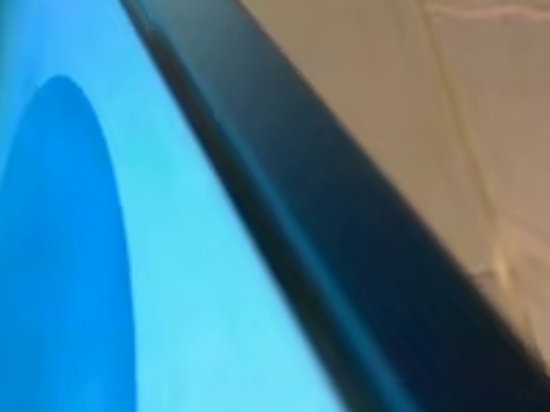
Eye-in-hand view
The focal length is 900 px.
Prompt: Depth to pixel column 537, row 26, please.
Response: Close to 64.9 cm.

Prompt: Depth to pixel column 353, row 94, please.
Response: Close to 90.9 cm.

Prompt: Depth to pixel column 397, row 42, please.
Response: Close to 90.2 cm.

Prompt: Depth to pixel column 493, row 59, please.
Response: Close to 76.5 cm.

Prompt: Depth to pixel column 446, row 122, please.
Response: Close to 92.2 cm.

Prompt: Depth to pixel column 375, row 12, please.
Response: Close to 89.4 cm.

